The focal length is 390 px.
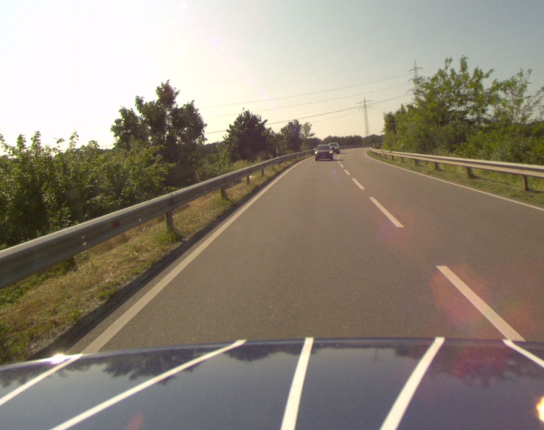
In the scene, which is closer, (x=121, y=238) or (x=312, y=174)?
(x=121, y=238)

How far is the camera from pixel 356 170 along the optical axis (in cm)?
2183

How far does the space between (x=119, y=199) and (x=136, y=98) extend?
10.7 m

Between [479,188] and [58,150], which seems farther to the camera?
[479,188]

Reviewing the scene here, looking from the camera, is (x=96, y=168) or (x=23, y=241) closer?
(x=23, y=241)

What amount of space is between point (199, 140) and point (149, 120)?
2955 mm

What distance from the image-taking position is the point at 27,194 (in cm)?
1056

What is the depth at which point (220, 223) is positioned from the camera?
28.8 feet

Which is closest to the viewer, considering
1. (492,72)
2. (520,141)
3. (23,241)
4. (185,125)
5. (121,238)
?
(121,238)

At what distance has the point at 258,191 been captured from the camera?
14.0 m

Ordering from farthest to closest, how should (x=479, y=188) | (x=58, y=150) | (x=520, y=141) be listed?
(x=520, y=141), (x=479, y=188), (x=58, y=150)

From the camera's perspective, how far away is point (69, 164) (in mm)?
10936

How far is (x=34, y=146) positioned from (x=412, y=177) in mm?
14160

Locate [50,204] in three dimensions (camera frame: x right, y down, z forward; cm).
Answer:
(-647, -40, 1224)

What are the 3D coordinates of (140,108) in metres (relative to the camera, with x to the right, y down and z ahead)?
(-7.36, -6.07, 22.03)

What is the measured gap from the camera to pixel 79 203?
428 inches

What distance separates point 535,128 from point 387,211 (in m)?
14.5

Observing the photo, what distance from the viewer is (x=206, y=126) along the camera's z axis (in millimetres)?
23113

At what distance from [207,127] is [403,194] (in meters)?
14.8

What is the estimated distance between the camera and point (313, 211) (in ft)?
31.4

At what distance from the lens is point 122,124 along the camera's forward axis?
22534mm

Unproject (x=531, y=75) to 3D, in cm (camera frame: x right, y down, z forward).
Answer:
(1238, -650, 1643)

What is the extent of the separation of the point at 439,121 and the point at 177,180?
66.7ft
